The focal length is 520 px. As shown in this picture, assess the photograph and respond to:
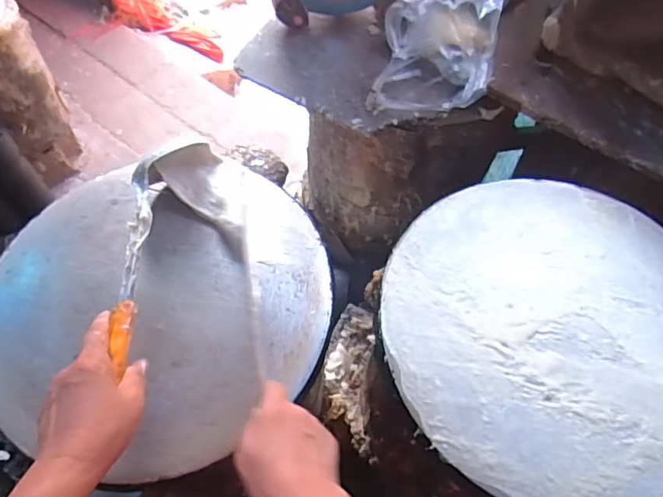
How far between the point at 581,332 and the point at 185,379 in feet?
1.34

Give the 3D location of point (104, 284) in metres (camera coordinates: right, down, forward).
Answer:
(-0.250, 0.039, 0.574)

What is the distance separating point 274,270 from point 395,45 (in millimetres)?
344

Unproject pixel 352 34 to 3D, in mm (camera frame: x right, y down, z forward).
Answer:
(32, -322, 782)

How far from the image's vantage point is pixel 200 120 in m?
1.91

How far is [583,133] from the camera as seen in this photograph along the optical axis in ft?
2.23

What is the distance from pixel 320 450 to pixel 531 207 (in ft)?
1.24

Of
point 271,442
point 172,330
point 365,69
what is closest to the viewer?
point 271,442

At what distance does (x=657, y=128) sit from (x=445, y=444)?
0.50 metres

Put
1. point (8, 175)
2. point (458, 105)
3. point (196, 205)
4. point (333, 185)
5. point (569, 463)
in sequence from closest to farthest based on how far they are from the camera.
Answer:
point (569, 463), point (196, 205), point (458, 105), point (333, 185), point (8, 175)

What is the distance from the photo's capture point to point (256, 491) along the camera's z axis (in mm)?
395

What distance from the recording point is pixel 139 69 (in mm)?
2043

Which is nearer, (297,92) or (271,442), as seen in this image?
(271,442)

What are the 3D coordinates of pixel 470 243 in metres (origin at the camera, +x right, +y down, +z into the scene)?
(0.159, -0.006, 0.593)

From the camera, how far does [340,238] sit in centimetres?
111.4

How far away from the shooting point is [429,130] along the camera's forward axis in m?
0.73

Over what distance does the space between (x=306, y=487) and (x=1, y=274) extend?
43.2cm

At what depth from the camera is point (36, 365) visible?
1.752ft

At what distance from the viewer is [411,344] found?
0.54 m

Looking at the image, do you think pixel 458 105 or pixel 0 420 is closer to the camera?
pixel 0 420

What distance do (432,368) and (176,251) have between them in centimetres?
31.0

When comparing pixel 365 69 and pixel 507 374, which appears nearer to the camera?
pixel 507 374

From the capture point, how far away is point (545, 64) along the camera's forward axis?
74.8 centimetres
